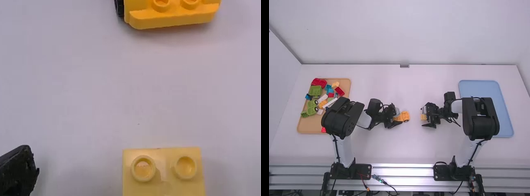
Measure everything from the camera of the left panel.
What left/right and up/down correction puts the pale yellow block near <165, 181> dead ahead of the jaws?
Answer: 0.2 inches right and 0.3 inches down
